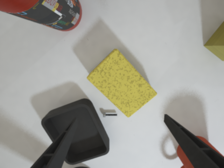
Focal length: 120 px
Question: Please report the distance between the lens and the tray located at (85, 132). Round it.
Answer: 27cm

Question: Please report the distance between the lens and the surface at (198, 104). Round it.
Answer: 25cm

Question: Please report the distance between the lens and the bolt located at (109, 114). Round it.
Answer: 25cm

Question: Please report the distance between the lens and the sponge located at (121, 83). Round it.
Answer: 21cm

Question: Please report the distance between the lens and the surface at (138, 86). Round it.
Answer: 21cm

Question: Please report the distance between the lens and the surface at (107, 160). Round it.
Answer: 29cm

